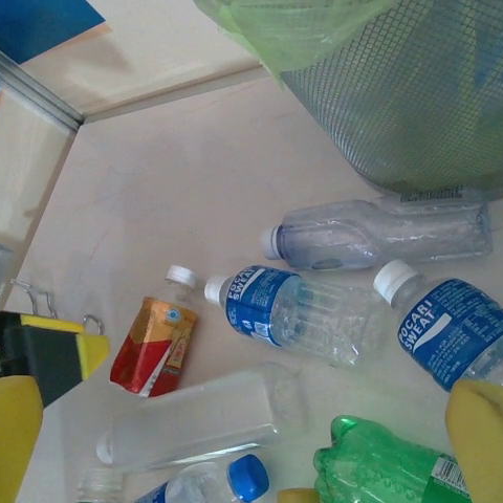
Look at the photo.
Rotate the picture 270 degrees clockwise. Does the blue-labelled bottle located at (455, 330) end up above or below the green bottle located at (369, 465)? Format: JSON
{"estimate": "above"}

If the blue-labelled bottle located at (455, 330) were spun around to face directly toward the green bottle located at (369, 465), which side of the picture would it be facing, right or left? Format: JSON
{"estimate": "left"}

